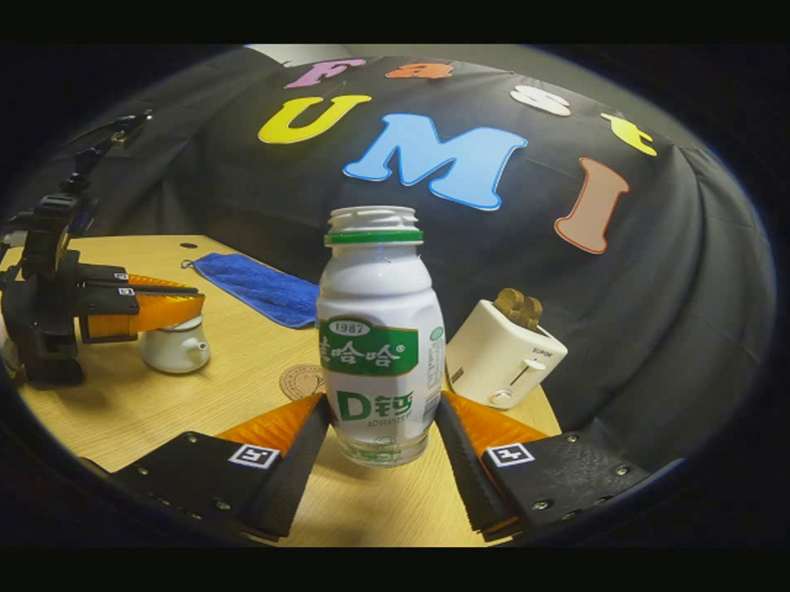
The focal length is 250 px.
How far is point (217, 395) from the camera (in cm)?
20.7
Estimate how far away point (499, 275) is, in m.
0.45
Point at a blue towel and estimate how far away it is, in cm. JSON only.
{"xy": [271, 290], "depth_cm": 44.5}
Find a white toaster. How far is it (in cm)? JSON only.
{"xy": [501, 358], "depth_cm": 28.9}
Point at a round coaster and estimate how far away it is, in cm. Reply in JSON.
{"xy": [300, 379], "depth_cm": 28.6}
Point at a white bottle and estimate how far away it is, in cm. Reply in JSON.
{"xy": [381, 327], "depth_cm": 9.5}
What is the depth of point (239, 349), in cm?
29.1
